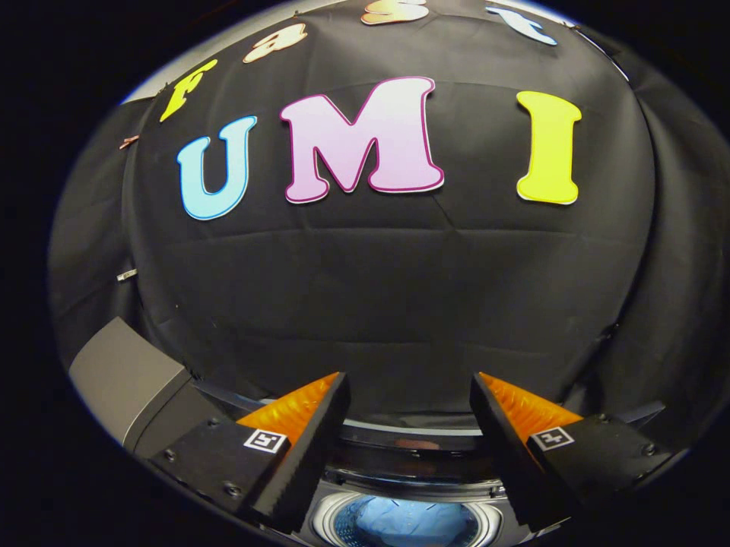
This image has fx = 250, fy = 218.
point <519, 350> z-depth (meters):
0.53
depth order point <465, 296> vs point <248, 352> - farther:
point <248, 352>
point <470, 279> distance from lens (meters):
0.50
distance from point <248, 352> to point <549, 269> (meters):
0.96
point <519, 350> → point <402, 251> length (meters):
0.43
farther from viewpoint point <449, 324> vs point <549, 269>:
point <449, 324>
